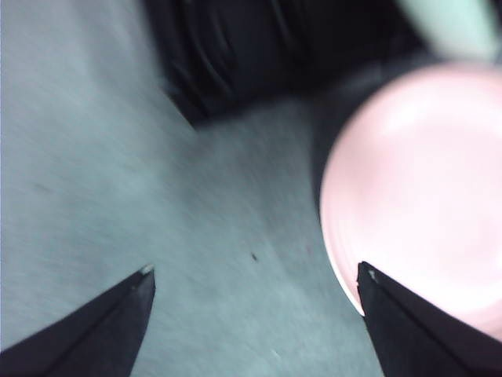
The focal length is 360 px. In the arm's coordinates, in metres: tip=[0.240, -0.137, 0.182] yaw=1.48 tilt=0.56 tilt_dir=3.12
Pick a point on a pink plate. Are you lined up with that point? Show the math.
Pink plate: at (412, 190)
Spot straight below the gripper: (268, 267)
Offset right in the image ≈ 0.111 m
Offset up in the image ≈ 0.057 m
Image right, in the arm's axes = (cos(yaw), sin(yaw)) = (cos(1.48), sin(1.48)) = (0.091, 0.996)
Image up, in the arm's axes = (-sin(yaw), cos(yaw)) = (-0.996, 0.091)
Move = offset right × image right + offset up × image up = 0.111 × (0.091, 0.996) + 0.057 × (-0.996, 0.091) = (-0.047, 0.116) m
New position = tip + move = (0.240, -0.137) + (-0.047, 0.116) = (0.193, -0.021) m
Distance to move = √((-0.047)² + 0.116²) = 0.125 m
Lined up (within 0.02 m)? 0.125 ≥ 0.02, so no
